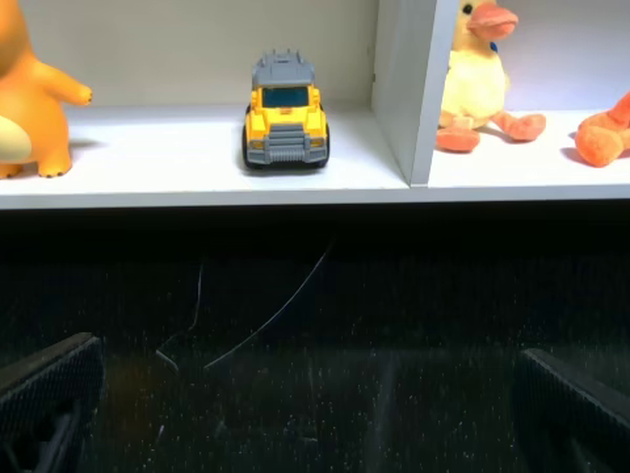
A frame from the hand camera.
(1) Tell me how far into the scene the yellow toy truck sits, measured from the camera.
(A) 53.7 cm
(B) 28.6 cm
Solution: B
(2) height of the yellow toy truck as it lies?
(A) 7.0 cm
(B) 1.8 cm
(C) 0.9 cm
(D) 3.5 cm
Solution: A
